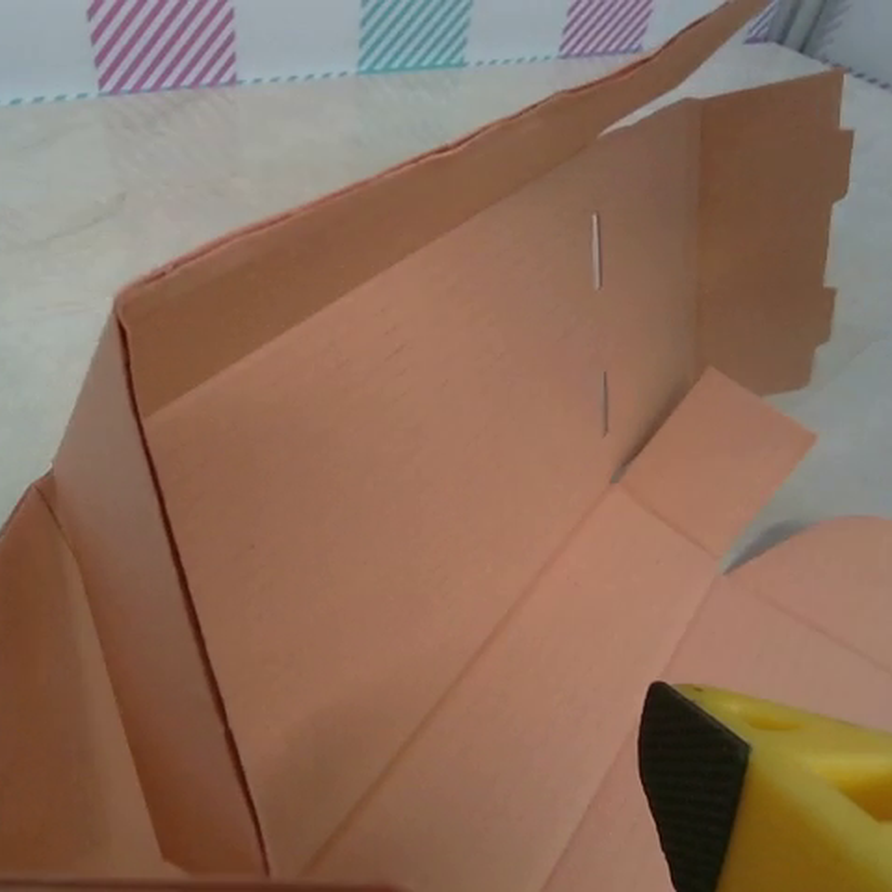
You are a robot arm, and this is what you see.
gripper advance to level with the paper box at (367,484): 5.7 cm
